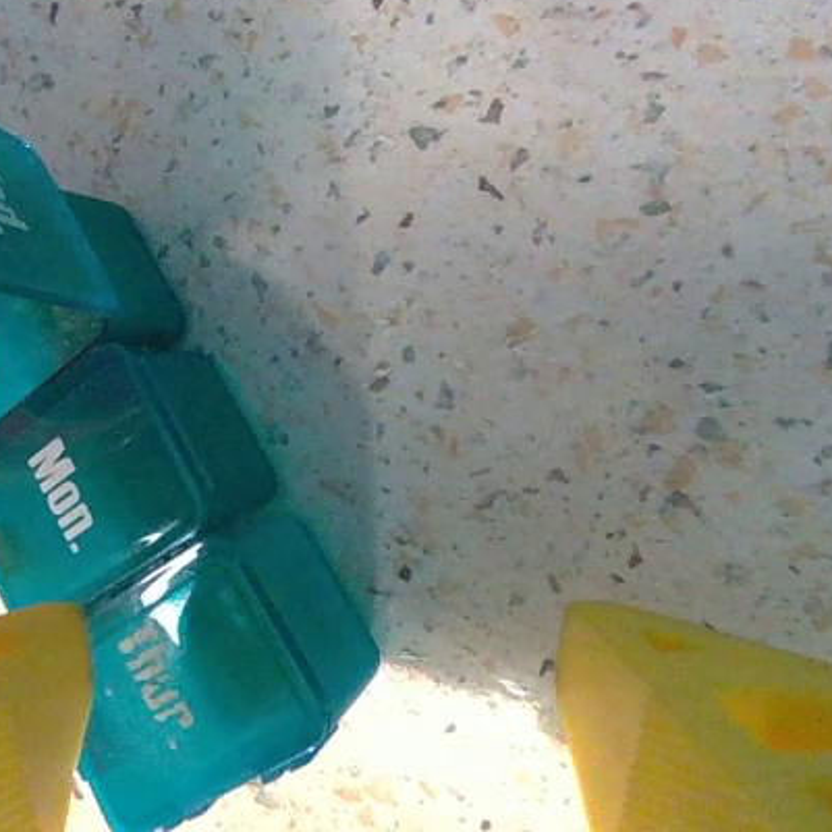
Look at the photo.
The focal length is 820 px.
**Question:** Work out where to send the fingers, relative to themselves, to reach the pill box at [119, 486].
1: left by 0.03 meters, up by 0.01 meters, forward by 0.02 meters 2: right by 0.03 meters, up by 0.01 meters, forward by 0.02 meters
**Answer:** 1

